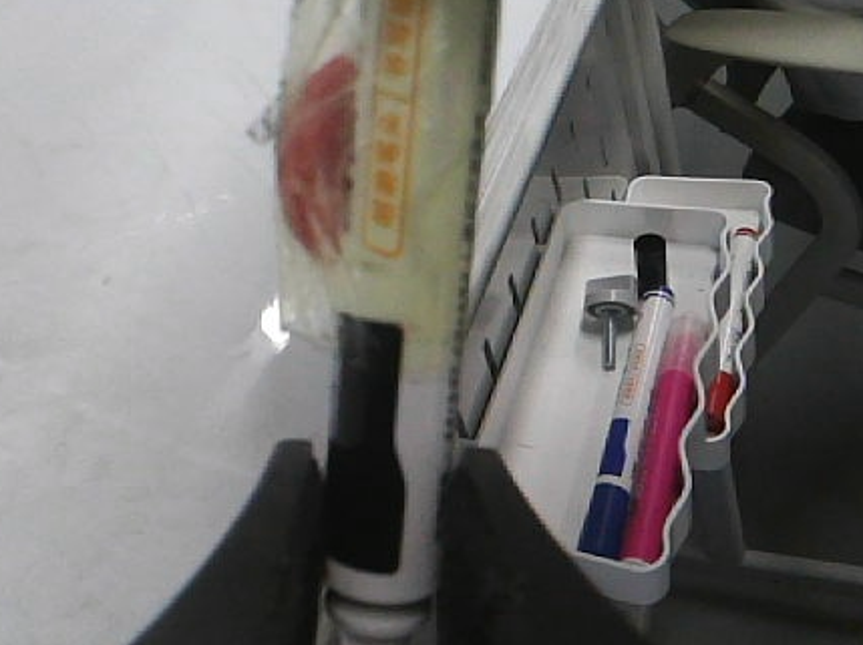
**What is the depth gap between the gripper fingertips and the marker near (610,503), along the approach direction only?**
Approximately 23.7 cm.

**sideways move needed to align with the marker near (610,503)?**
About 9.2 cm to the right, I think.

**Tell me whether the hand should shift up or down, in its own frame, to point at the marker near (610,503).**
The gripper should go down.

